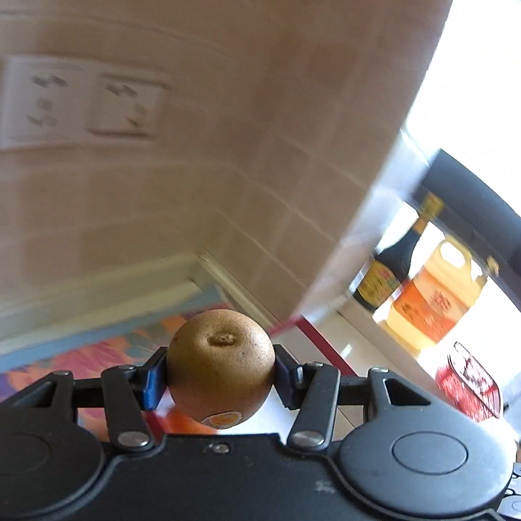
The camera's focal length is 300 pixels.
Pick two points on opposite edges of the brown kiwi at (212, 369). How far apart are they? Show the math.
True span ≈ 4.6 cm
Edges: (167, 369), (274, 369)
Span in pixels = 274 − 167 = 107 px
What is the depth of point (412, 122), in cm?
25.2
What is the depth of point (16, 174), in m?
0.221
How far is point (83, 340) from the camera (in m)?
0.346
